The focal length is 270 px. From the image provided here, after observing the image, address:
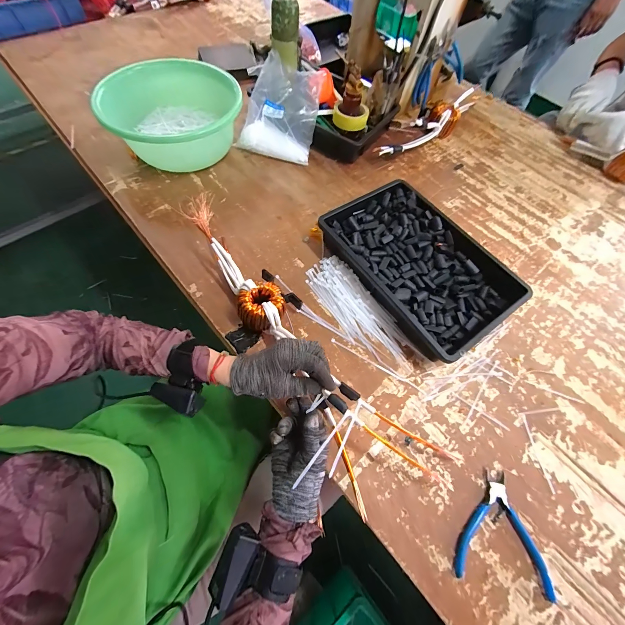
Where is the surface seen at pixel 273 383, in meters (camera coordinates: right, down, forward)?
(-0.048, 0.089, 0.340)

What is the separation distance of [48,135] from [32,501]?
2.440 metres

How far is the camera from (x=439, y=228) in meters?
0.578

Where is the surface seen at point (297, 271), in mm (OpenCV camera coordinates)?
(-31, -87, 582)

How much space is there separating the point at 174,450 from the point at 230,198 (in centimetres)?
54.2

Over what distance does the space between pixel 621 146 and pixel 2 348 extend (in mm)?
1288

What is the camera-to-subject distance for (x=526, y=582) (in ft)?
1.225

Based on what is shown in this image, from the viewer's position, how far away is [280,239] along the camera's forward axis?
615 millimetres

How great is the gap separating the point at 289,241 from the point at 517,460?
0.577 metres

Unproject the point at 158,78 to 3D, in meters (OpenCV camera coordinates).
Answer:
(-0.392, -0.597, 0.699)

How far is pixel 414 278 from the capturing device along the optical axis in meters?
0.546

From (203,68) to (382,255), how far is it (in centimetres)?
65.7

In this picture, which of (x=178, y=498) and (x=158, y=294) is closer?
(x=178, y=498)

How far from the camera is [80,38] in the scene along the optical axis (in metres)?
0.884

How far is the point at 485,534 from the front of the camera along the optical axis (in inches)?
15.49

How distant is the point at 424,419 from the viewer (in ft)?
1.508

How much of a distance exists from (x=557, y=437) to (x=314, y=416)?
423mm

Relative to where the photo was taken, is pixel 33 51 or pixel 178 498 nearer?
pixel 178 498

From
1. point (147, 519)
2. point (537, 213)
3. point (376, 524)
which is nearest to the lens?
point (147, 519)

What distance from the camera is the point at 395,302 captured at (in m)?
0.508

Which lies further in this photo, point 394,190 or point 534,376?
point 394,190

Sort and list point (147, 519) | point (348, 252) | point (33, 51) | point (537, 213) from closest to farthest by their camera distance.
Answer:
point (147, 519), point (348, 252), point (537, 213), point (33, 51)

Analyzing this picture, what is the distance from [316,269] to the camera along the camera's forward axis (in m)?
0.576
